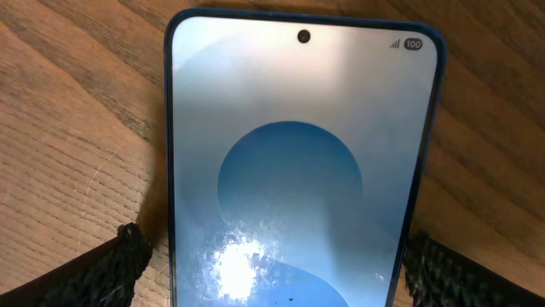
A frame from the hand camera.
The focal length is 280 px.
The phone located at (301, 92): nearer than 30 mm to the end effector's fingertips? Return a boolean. False
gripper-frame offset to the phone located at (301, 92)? Right by 9 mm, up by 53 mm, forward by 7 mm
